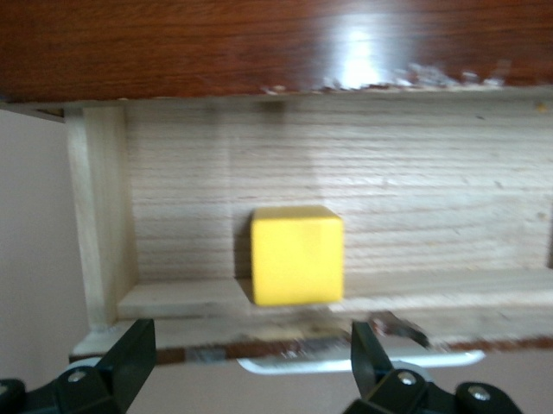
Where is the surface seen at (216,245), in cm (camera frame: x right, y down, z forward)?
(-4.2, 2.5, 22.4)

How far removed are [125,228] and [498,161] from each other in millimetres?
250

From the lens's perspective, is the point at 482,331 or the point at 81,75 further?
the point at 482,331

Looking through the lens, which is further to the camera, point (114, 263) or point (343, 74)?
point (114, 263)

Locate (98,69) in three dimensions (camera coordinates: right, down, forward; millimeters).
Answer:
(-70, -54, 128)

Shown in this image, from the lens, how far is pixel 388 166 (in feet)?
0.731

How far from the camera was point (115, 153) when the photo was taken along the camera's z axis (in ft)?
0.641

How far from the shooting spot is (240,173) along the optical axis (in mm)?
218

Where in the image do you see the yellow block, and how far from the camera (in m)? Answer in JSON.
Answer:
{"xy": [298, 255], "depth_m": 0.178}

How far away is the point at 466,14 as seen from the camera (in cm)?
13.0

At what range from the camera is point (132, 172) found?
214 millimetres

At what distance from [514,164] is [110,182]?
26.1cm

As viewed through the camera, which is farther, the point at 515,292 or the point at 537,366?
the point at 537,366

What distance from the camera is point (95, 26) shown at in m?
0.126

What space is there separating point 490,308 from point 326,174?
127 millimetres

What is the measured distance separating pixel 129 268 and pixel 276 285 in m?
0.098

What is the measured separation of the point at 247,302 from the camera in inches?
7.68

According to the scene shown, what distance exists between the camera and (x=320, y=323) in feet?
0.588
